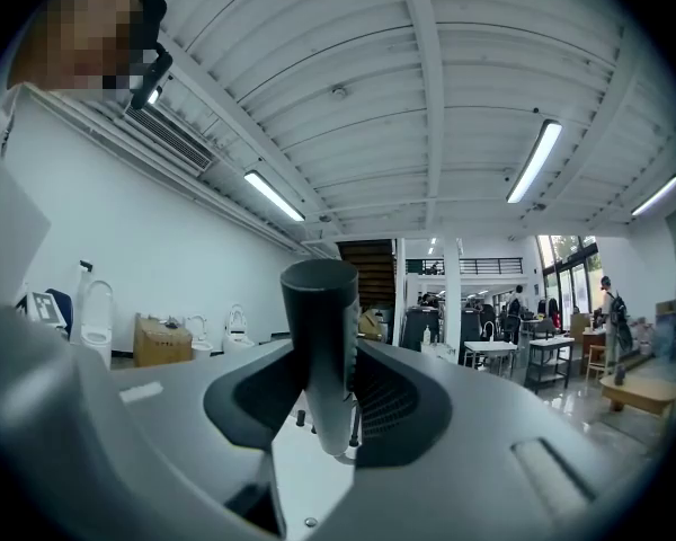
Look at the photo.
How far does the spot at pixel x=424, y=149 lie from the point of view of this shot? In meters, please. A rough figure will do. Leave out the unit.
1.49
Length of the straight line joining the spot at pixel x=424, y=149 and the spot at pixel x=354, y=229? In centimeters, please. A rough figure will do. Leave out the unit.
219
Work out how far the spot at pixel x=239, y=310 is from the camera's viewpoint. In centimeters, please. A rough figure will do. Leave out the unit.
296
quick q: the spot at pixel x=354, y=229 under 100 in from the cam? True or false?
False
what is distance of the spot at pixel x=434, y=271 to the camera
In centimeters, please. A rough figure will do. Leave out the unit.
789
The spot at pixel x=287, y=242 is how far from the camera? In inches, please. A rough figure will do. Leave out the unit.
150
